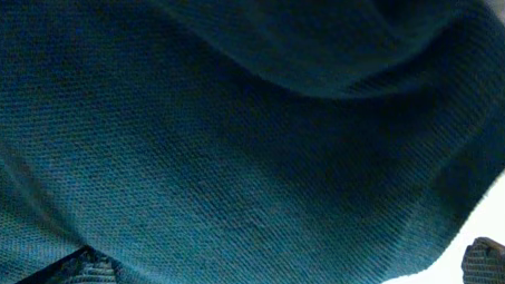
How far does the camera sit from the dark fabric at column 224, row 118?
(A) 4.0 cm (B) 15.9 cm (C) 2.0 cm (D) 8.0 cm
(D) 8.0 cm
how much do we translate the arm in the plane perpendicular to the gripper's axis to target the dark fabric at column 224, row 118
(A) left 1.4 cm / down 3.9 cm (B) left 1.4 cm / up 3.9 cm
(B) left 1.4 cm / up 3.9 cm
